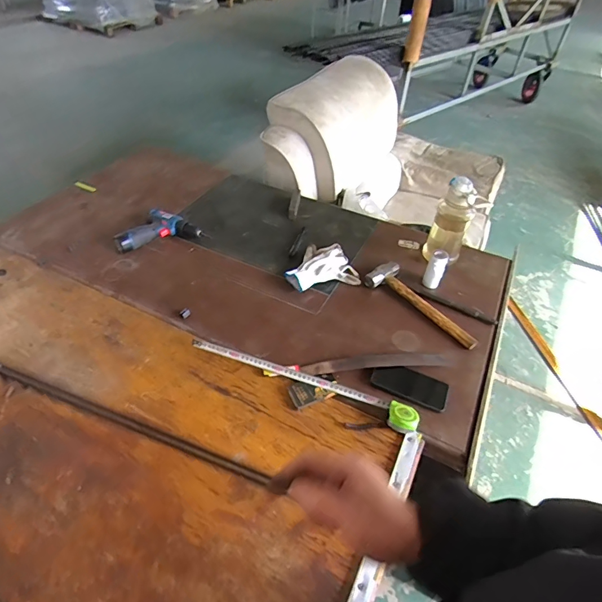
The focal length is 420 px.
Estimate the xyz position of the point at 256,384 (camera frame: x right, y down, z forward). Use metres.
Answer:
(-0.093, 0.175, 0.871)

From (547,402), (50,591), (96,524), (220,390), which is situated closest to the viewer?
(50,591)

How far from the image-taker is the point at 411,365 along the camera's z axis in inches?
35.72

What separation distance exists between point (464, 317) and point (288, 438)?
1.774 ft

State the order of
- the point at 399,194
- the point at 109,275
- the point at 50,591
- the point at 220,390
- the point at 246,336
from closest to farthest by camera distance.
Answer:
the point at 50,591 < the point at 220,390 < the point at 246,336 < the point at 109,275 < the point at 399,194

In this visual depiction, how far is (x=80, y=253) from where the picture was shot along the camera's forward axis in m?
1.13

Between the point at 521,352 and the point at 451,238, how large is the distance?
44.38 inches

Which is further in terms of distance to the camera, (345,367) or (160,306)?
(160,306)

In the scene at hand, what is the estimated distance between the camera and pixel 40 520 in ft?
2.22

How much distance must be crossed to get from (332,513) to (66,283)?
3.132 feet

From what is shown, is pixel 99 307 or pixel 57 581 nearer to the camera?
pixel 57 581

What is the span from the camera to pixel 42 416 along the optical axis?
30.91 inches

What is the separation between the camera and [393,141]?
7.110 ft

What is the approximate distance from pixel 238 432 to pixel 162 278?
0.49 m

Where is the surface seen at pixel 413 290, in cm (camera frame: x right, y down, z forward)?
(28.8, -2.7, 106.8)

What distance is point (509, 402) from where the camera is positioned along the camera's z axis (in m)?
1.77

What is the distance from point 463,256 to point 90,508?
107.7cm

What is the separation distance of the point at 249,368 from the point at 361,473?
1.760 feet

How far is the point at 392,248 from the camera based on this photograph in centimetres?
125.9

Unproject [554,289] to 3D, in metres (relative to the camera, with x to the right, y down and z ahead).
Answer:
(1.402, -0.064, 2.301)

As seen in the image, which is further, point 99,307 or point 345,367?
point 99,307

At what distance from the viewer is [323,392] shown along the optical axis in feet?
2.78

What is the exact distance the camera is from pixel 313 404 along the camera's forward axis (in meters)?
0.84
